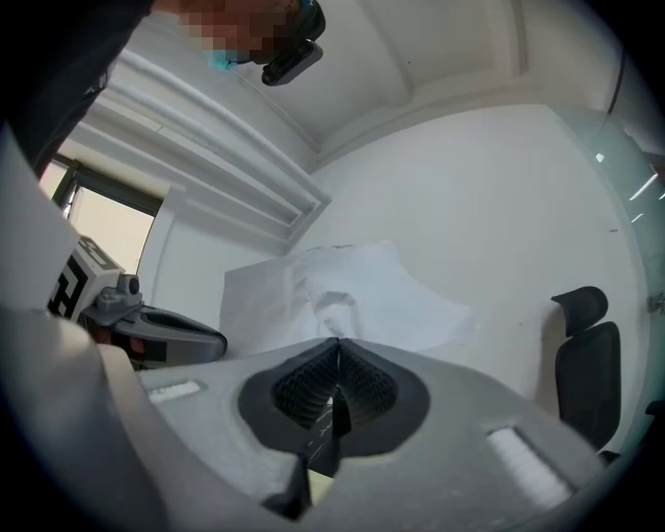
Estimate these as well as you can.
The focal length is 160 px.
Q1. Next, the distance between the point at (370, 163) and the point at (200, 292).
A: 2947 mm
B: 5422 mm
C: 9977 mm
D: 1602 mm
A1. D

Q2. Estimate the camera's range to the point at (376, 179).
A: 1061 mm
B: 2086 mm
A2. A

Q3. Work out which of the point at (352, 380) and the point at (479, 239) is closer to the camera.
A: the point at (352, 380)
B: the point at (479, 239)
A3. A

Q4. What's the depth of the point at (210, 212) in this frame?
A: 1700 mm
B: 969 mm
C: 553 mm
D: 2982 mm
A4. B

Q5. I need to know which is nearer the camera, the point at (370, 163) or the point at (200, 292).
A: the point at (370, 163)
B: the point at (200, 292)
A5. B

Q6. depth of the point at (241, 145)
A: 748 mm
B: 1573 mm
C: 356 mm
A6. A

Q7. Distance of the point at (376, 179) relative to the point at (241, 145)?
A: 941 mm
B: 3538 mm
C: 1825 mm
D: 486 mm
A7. A

